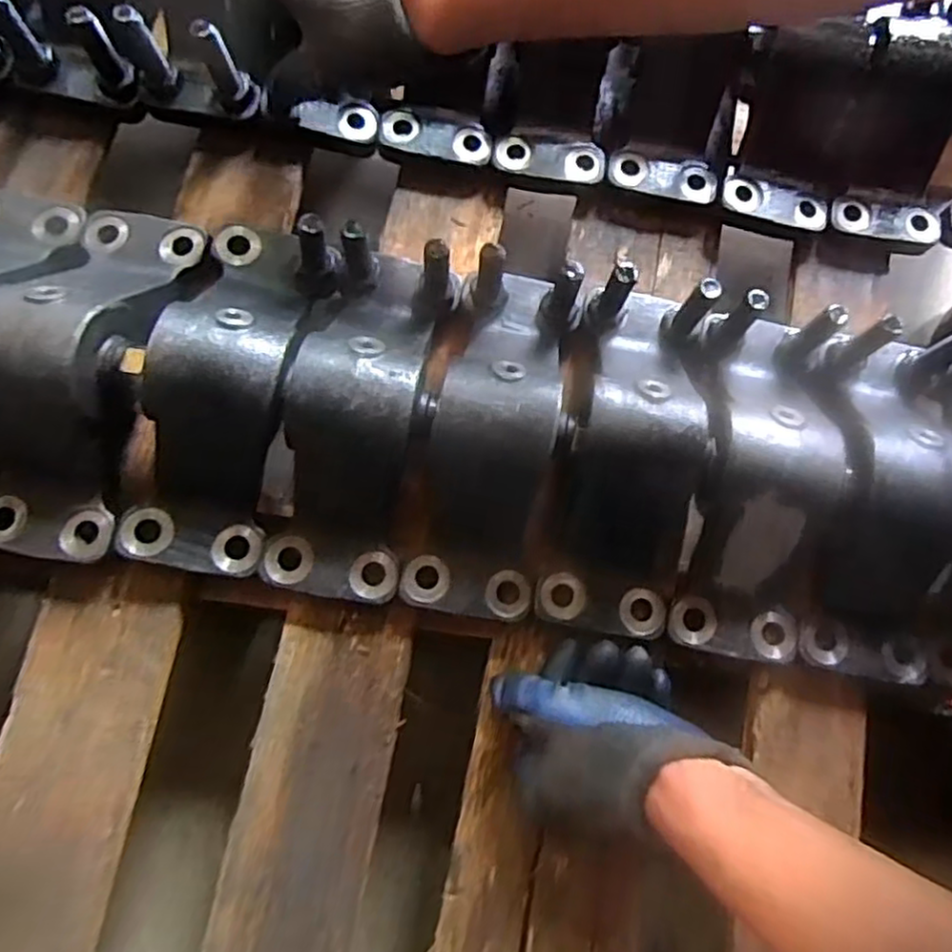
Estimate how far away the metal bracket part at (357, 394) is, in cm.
41.7
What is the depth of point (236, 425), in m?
0.369
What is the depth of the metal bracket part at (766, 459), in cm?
42.8
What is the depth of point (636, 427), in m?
0.388
